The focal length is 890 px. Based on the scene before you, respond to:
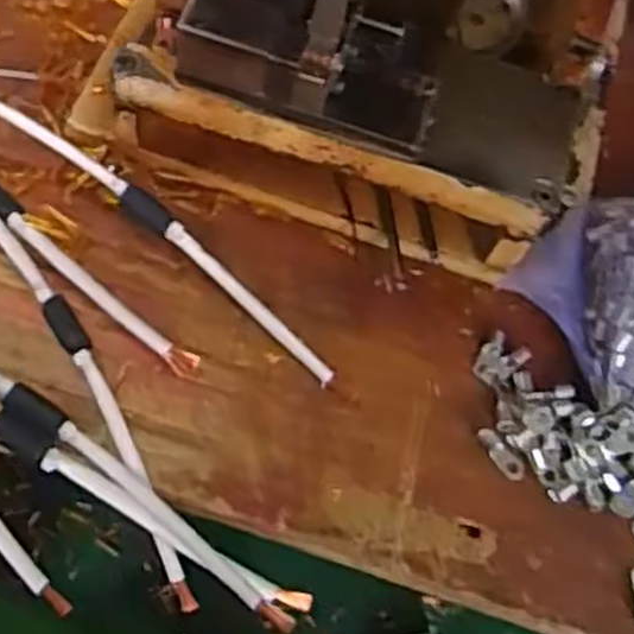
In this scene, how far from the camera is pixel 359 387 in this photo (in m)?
0.498

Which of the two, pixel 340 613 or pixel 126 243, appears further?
pixel 340 613

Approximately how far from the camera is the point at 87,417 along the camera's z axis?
0.465 metres

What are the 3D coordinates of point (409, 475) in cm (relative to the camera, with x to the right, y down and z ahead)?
(4.4, 8.0, 47.7)

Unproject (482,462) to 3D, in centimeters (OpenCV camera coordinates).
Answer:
(8.2, 7.3, 48.6)

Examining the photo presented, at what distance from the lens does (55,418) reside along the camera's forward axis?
0.438 metres

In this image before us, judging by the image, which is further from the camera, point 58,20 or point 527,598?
point 58,20

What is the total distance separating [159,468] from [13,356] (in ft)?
0.332

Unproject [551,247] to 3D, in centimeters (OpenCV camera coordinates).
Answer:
(12.8, -4.0, 52.4)

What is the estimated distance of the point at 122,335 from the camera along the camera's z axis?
0.482 metres

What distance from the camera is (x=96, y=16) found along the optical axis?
571 mm

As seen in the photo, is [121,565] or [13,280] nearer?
[13,280]

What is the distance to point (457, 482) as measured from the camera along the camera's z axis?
479mm

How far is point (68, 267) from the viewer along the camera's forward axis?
0.472 m

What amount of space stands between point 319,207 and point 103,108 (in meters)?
0.145

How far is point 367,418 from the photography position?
1.607 feet

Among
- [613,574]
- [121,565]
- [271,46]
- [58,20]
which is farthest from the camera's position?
[121,565]

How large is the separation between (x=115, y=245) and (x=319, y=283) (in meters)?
0.120

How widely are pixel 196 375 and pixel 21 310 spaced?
10.6cm

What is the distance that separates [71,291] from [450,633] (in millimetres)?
785

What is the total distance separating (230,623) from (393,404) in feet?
2.231

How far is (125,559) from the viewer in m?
1.122

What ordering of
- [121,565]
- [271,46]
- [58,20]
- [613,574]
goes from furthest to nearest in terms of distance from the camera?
[121,565], [58,20], [613,574], [271,46]
